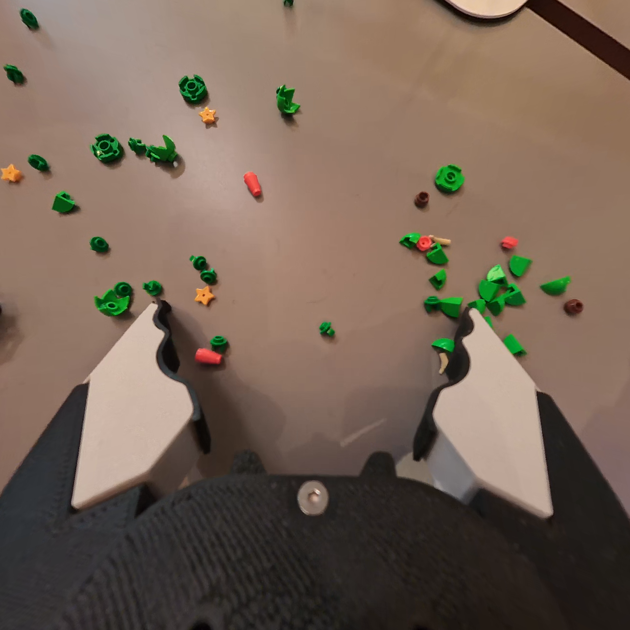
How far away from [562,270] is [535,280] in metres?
0.017

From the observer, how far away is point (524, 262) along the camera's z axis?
14.1 cm

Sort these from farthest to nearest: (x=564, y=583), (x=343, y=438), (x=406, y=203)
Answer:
(x=406, y=203)
(x=343, y=438)
(x=564, y=583)

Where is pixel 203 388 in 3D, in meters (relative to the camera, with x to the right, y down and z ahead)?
(-0.056, 0.037, 0.134)

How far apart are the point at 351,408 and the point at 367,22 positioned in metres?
0.245

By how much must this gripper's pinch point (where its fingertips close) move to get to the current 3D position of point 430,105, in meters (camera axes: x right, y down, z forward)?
(0.072, -0.116, 0.012)

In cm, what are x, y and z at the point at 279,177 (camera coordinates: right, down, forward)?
(-2.1, -8.1, 15.5)

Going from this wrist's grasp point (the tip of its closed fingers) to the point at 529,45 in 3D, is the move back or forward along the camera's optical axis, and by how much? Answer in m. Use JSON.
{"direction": "forward", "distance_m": 0.020}

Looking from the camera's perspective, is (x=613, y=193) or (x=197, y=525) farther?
(x=613, y=193)

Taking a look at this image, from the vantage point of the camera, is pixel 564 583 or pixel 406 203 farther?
pixel 406 203

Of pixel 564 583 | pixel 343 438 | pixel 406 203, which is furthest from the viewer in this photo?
pixel 406 203

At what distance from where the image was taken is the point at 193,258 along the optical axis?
0.456ft

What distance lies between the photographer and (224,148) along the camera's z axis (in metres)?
0.158

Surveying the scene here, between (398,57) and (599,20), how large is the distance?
140 millimetres

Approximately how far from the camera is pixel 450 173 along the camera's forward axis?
0.152m

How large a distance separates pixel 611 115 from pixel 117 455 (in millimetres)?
295

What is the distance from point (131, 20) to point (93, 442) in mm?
258

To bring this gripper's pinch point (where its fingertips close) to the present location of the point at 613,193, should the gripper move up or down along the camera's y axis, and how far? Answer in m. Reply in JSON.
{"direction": "up", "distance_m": 0.057}

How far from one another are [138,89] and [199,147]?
5.7 centimetres

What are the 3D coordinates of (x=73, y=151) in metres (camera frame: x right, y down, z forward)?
(-0.143, -0.097, 0.156)

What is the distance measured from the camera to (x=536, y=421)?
0.224 ft

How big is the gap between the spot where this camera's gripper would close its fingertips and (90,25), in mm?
229

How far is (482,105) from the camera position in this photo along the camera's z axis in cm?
16.5

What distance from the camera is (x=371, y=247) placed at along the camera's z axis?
14.8 centimetres

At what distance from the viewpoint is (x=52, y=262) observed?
0.144 m

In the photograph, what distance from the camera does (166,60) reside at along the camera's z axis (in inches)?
6.63

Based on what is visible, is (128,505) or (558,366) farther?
(558,366)
